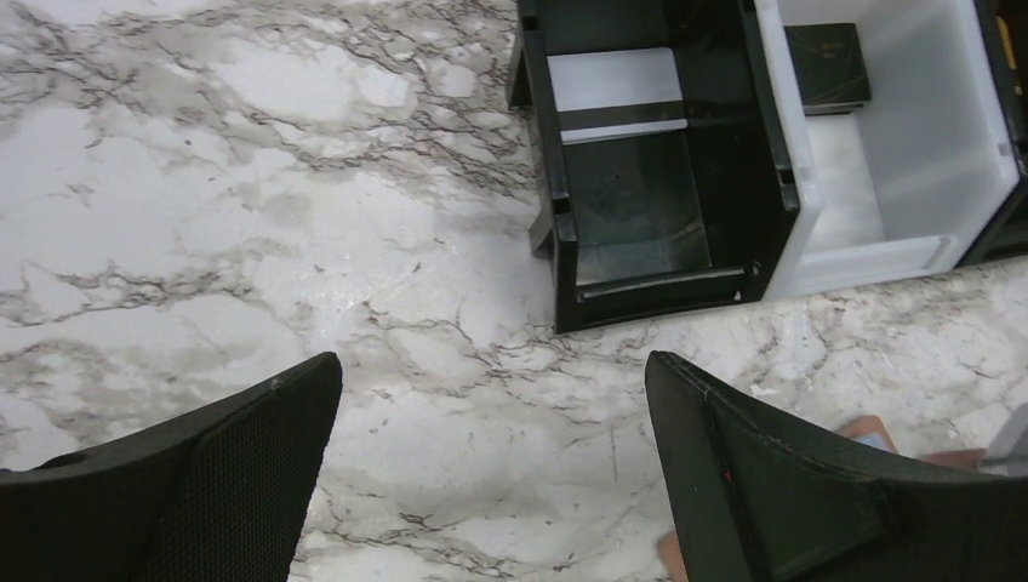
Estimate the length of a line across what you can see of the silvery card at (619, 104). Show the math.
Physical size ≈ 5.5 cm
Edges: (612, 52), (624, 137)
Size in pixels = √((624 - 612)² + (137 - 52)²) = 86 px
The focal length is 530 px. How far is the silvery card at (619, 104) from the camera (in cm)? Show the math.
Depth = focal length · physical size / size in pixels = 530 · 5.5 / 86 = 33.9 cm
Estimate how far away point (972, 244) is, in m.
0.294
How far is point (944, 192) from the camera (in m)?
0.292
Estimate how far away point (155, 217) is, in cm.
29.1
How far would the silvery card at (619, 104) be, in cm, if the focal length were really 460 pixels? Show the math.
Depth = focal length · physical size / size in pixels = 460 · 5.5 / 86 = 29.4 cm
